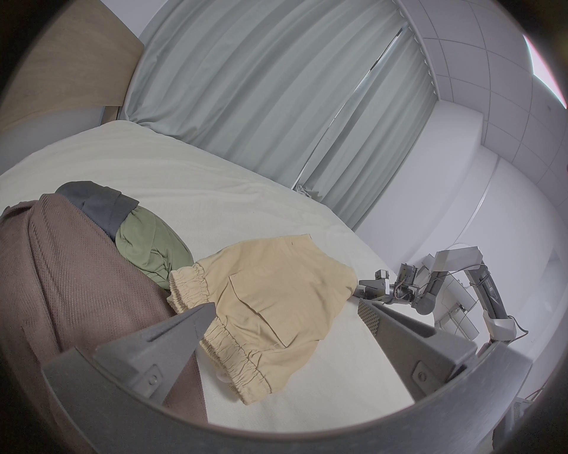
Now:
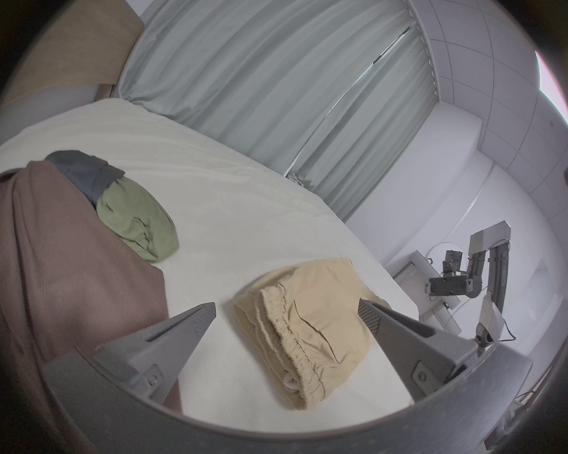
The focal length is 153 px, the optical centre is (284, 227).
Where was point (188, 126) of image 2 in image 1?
[195, 145]
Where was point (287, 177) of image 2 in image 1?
[295, 190]
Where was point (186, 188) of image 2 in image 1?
[199, 212]
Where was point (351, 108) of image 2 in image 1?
[353, 116]
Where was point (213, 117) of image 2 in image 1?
[219, 135]
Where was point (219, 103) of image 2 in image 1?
[224, 121]
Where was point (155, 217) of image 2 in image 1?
[172, 248]
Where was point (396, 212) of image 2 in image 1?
[406, 216]
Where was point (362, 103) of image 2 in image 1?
[363, 110]
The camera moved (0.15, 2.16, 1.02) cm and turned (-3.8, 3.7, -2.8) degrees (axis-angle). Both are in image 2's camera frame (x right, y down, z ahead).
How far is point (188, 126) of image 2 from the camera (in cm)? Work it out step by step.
In image 1: (195, 145)
Lens distortion: too large to triangulate
Estimated depth ≈ 77.5 cm
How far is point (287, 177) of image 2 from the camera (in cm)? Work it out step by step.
In image 1: (295, 190)
Lens distortion: small
With the camera's turn undone = (295, 190) rotated by (3.8, -3.7, 2.8) degrees = (287, 180)
Shift in y = 180 - 177 = 3 px, too small to triangulate
Estimated depth ≈ 140.6 cm
